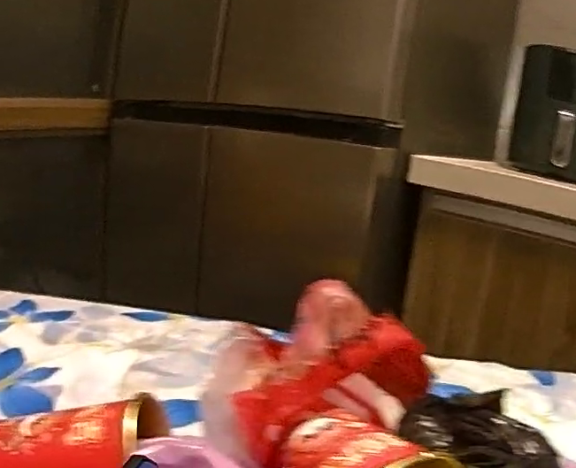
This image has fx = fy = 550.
I need to know which is nearer the camera, pixel <350, 15> or pixel <531, 387>.
Pixel <531, 387> is closest.
I need to know which is nearer the camera, pixel <107, 121> or pixel <544, 267>.
Pixel <544, 267> is closest.
Range to pixel <447, 23>?
Pixel <447, 23> sits about 0.923 metres away.
